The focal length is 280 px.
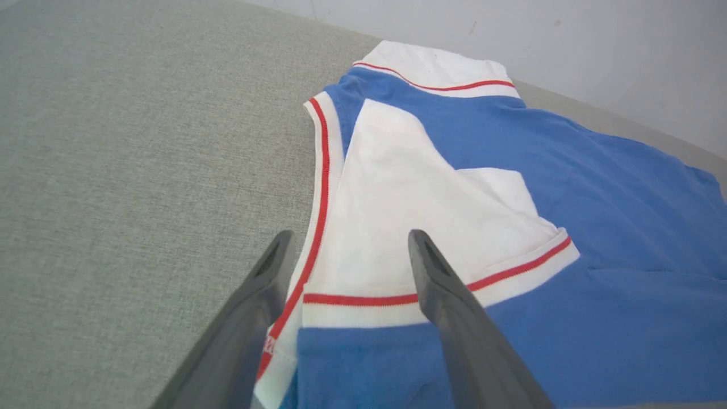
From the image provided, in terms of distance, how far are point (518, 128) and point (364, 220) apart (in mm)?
184

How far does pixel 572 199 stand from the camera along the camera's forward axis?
8.54 inches

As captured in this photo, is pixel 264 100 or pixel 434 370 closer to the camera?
pixel 434 370

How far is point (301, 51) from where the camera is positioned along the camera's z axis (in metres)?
0.278

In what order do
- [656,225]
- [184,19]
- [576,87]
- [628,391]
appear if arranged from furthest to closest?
[576,87]
[184,19]
[656,225]
[628,391]

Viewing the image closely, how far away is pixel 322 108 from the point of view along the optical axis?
0.193m

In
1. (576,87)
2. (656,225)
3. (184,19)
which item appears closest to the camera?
(656,225)

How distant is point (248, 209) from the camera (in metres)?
0.162

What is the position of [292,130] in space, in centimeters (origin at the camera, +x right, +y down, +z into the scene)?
(-5.0, -4.8, 20.5)

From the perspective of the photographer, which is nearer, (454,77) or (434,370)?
(434,370)

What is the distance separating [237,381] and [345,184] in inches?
4.83

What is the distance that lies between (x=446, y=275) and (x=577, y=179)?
0.216m

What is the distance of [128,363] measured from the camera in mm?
117

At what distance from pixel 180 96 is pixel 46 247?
0.125 metres

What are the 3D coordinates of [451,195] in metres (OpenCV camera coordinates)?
(0.054, -0.001, 0.168)

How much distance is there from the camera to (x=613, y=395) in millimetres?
152

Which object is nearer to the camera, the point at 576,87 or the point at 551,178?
the point at 551,178

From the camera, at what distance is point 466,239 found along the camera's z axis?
162mm

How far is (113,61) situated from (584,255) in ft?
1.268

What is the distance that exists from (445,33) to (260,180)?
1.429 feet

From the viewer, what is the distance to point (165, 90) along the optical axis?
20.7 cm

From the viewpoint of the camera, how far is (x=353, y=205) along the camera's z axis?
0.548 feet

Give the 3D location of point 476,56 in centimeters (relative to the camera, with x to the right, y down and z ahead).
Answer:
(20.1, -24.7, 48.7)
